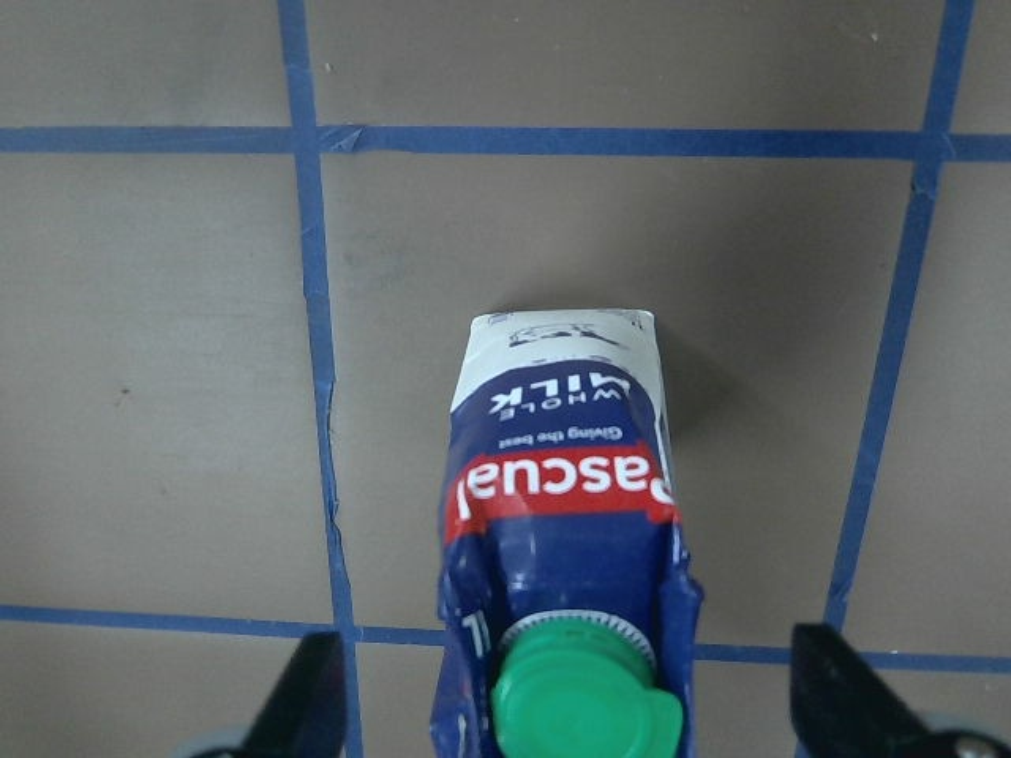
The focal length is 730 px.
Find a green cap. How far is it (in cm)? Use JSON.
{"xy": [574, 695], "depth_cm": 13.4}
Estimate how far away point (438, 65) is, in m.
0.273
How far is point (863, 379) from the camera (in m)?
0.305
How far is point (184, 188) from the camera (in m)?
0.296
